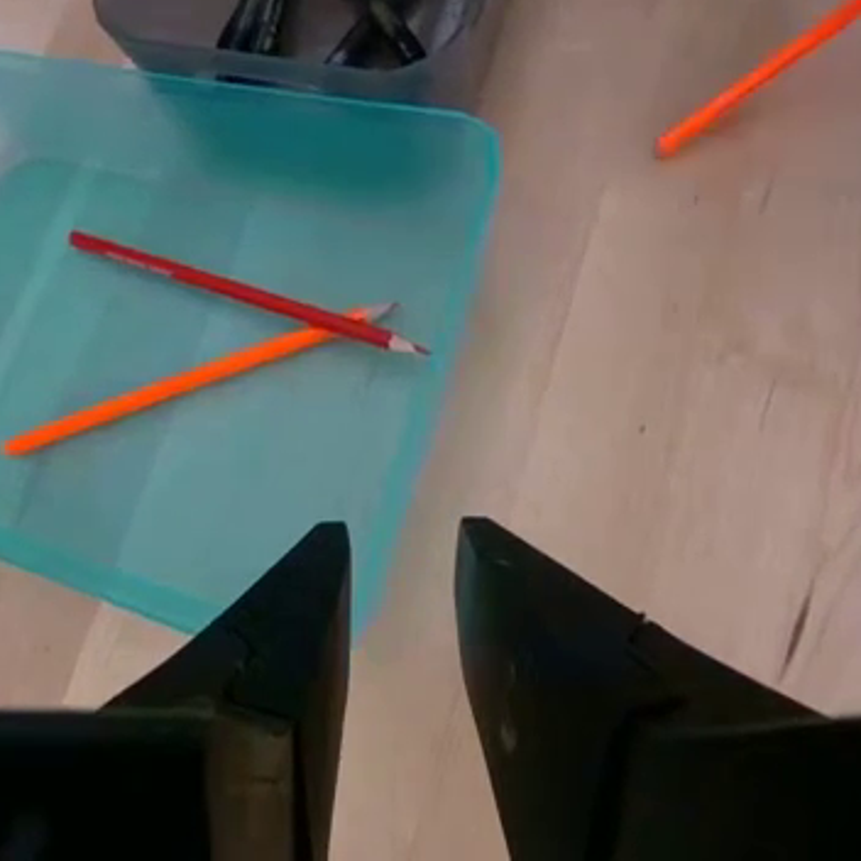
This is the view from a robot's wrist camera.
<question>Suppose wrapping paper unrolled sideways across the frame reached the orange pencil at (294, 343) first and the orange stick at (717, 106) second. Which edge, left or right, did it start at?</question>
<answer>left</answer>
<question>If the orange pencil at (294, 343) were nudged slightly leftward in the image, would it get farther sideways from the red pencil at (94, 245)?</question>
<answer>no</answer>
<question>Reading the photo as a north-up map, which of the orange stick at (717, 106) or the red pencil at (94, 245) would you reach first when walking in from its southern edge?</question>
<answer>the red pencil</answer>
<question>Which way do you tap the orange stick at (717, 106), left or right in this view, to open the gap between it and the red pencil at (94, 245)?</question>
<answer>right</answer>
